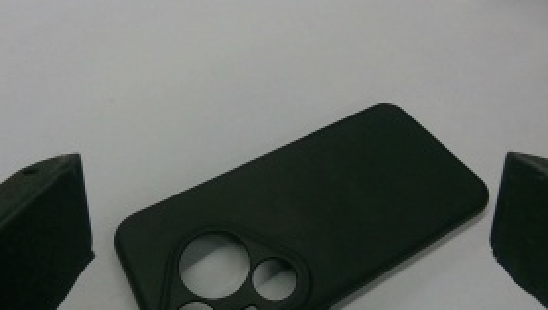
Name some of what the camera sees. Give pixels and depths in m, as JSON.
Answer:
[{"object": "phone case", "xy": [302, 220], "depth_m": 0.194}]

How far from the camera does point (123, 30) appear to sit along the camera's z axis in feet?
0.95

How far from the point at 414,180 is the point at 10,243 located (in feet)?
0.60

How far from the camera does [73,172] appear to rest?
0.09 metres

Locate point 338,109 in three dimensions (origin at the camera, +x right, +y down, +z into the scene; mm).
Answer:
(37, -27, 252)

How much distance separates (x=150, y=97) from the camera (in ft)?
0.82

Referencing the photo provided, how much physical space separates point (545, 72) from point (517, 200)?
0.24 m

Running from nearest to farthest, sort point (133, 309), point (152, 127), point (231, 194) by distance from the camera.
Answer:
point (133, 309), point (231, 194), point (152, 127)

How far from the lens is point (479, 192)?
0.688 feet

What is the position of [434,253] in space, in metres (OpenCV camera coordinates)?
(0.072, 0.044, 0.196)

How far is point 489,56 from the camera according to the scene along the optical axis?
0.29 meters

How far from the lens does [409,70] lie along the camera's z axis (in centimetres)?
27.8

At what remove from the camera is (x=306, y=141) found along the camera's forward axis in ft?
0.73

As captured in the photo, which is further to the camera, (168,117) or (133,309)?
(168,117)

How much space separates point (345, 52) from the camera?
0.944 feet

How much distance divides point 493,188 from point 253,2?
21.0 cm

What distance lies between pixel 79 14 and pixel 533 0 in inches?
13.62

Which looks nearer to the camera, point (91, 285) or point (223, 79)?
point (91, 285)
